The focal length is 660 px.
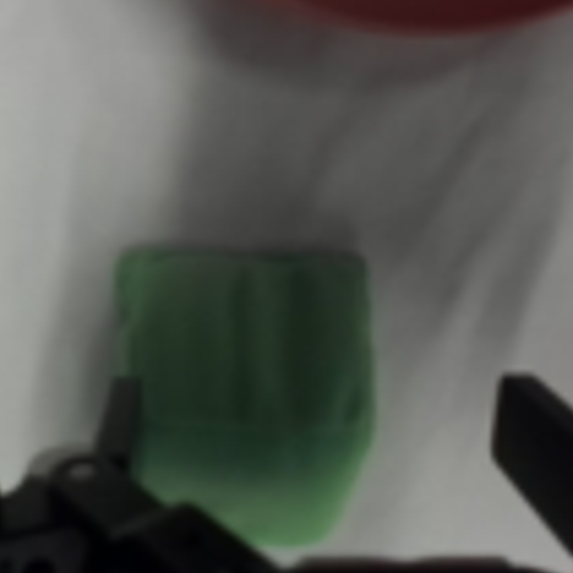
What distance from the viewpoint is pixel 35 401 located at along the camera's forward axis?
0.725 ft

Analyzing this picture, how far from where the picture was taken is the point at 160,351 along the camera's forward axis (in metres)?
0.187

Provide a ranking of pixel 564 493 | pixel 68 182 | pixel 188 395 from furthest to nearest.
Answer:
1. pixel 68 182
2. pixel 188 395
3. pixel 564 493

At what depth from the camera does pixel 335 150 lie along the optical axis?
219mm

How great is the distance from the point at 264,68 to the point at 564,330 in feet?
0.444

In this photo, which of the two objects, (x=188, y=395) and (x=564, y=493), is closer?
(x=564, y=493)

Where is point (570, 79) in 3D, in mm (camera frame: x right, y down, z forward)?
(89, -66, 225)

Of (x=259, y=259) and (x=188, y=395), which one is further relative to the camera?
(x=259, y=259)

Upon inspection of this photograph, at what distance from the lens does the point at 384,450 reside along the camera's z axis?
0.240 m

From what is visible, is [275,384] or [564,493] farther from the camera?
[275,384]

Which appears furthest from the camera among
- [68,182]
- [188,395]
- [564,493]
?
[68,182]

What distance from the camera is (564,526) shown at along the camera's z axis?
131 mm

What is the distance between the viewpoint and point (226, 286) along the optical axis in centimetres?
19.7

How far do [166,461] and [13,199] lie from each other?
0.325 feet

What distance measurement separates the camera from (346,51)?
214mm

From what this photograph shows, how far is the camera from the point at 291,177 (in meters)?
0.219

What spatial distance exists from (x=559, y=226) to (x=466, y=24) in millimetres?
100

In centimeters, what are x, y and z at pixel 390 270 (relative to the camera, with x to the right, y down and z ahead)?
(3.4, -0.5, 22.9)

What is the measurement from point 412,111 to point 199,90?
0.069 metres

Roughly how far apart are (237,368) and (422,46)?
4.64 inches

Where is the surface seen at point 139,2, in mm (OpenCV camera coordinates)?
(-46, -88, 202)

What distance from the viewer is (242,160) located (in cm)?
21.6
